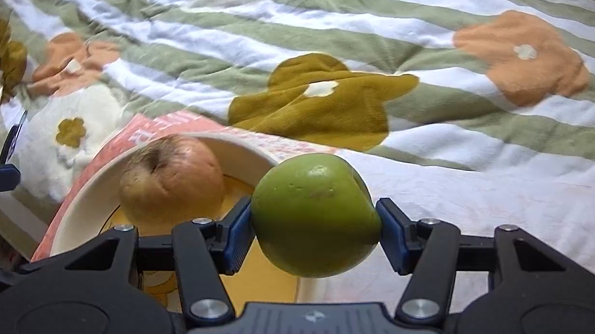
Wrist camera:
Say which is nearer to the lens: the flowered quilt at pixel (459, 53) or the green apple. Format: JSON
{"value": "green apple"}
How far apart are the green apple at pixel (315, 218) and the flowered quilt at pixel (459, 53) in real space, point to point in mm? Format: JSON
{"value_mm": 589}
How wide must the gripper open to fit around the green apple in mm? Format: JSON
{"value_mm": 42}
